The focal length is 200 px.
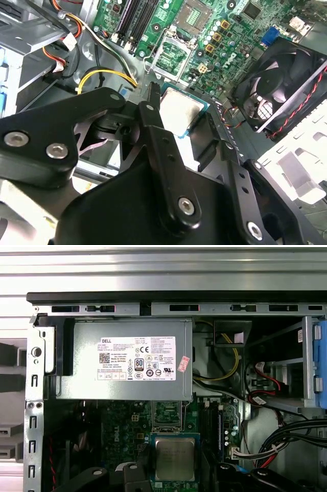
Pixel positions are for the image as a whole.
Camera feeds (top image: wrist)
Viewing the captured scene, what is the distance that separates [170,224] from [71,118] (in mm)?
55

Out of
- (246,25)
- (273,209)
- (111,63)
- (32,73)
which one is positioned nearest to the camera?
(273,209)

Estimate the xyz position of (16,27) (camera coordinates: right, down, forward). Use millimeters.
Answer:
(-138, -88, 188)

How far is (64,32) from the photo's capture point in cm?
22.6

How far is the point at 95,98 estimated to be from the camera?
0.326ft

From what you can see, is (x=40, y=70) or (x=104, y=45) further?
(x=104, y=45)

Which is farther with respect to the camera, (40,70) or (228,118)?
(228,118)

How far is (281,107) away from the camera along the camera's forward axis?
0.196 m

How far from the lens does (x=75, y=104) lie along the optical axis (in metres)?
0.090

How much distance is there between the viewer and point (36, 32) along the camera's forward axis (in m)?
0.198

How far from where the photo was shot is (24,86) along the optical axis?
20.6 cm

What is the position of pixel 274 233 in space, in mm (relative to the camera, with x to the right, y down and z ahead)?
(52, 53, 93)

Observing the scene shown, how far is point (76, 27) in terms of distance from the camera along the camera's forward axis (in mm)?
259

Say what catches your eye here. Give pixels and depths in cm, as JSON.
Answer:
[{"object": "black fan", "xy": [278, 86], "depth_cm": 21.5}, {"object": "cpu", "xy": [180, 108], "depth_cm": 15.0}]

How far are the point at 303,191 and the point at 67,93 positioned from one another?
39.9 cm

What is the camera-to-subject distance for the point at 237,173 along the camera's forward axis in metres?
0.096

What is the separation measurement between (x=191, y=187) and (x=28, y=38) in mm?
201

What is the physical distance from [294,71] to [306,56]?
0.69 inches
